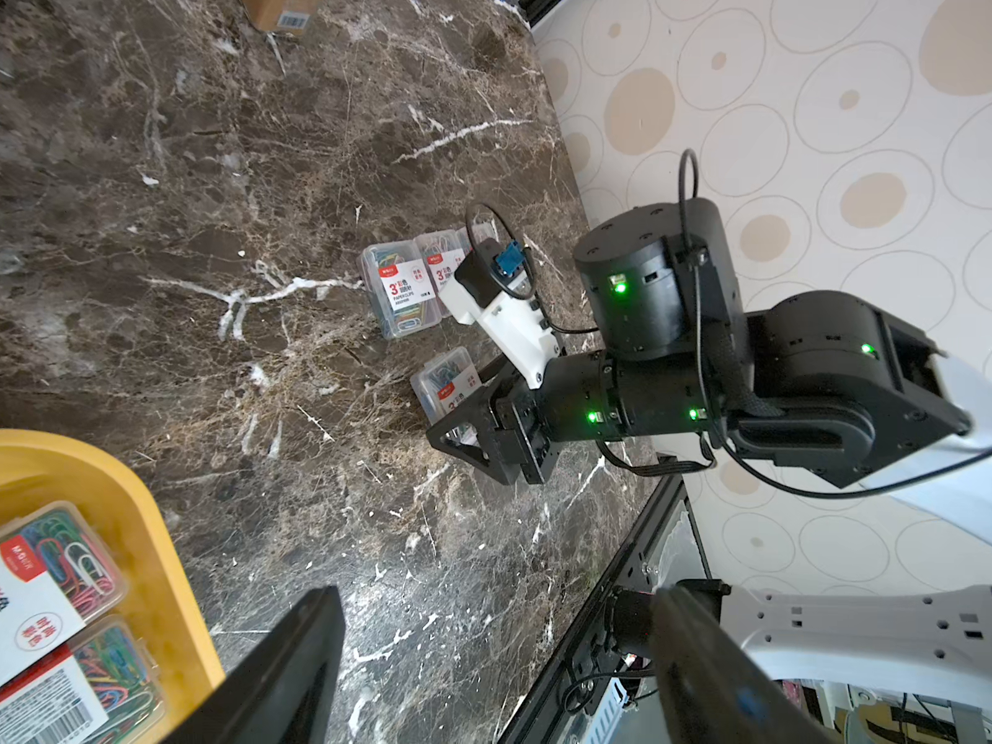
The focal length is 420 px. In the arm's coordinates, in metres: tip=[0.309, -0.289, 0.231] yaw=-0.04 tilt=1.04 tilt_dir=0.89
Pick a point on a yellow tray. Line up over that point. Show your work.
Yellow tray: pixel (2, 473)
Where the gripper would land: (224, 547)
Gap right in the image ≈ -0.092 m
Gap up in the image ≈ 0.033 m
Image right, in the arm's axes = (cos(yaw), sin(yaw)) = (cos(-0.04), sin(-0.04)) = (0.999, -0.040)
Image up, in the arm's axes = (-sin(yaw), cos(yaw)) = (0.040, 0.999)
Move = gap right × image right + gap up × image up = -0.092 × (0.999, -0.040) + 0.033 × (0.040, 0.999) = (-0.091, 0.037) m
Target = tip + move = (0.309, -0.289) + (-0.091, 0.037) = (0.218, -0.252) m
Distance to move = √((-0.091)² + 0.037²) = 0.098 m
Lined up before the move (within 0.02 m)? 0.098 ≥ 0.02, so no
